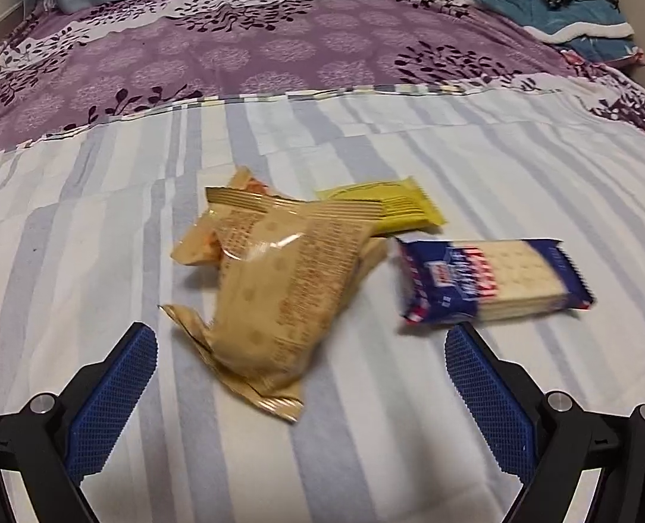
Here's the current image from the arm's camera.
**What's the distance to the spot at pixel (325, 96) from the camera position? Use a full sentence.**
Along the camera's viewing axis, the spot at pixel (325, 96) is 0.462 metres out.

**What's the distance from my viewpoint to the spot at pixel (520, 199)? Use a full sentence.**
The camera sees the spot at pixel (520, 199) at a depth of 0.262 metres.

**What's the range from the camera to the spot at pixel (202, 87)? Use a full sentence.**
By my estimate, the spot at pixel (202, 87) is 0.470 metres from the camera.

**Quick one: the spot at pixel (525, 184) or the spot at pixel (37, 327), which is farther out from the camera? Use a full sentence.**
Out of the spot at pixel (37, 327) and the spot at pixel (525, 184), the one further from the camera is the spot at pixel (525, 184).

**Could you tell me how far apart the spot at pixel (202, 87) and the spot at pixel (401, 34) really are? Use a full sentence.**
The spot at pixel (202, 87) and the spot at pixel (401, 34) sit about 0.449 metres from each other.

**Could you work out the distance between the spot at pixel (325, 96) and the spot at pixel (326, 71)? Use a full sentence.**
From the spot at pixel (325, 96) to the spot at pixel (326, 71) it is 0.094 metres.

